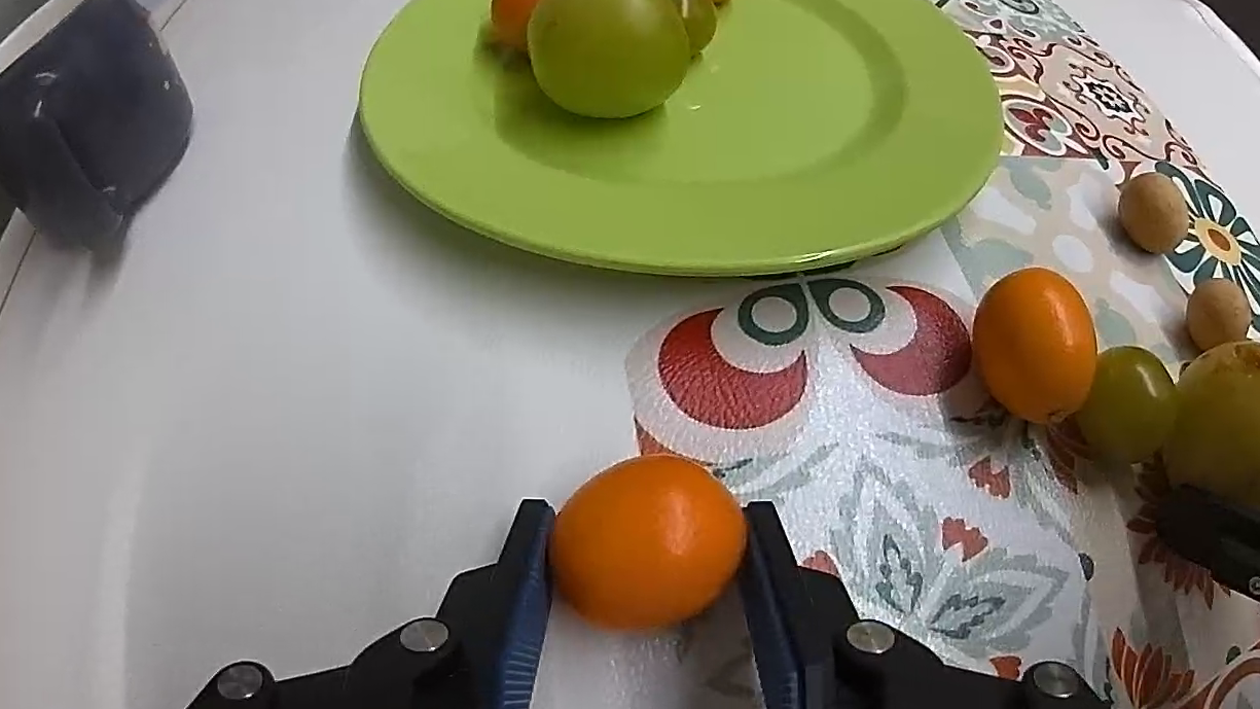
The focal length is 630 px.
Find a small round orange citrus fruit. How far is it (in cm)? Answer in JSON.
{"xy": [649, 542], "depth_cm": 10.0}
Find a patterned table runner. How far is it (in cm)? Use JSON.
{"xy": [870, 545], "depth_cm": 12.6}
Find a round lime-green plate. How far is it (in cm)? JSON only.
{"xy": [860, 144], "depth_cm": 17.9}
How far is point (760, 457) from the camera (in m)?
0.136
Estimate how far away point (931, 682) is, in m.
0.067
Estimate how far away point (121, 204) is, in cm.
17.0
